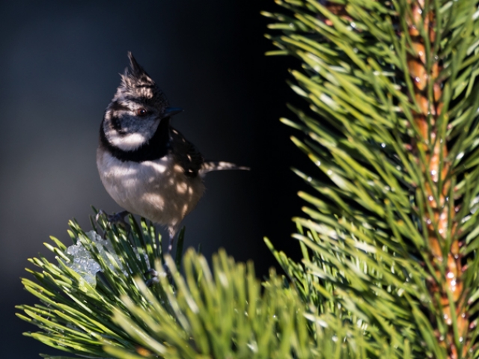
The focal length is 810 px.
What depth does the camera see the bird at? A rough figure will do.
=> Approximately 37 centimetres.
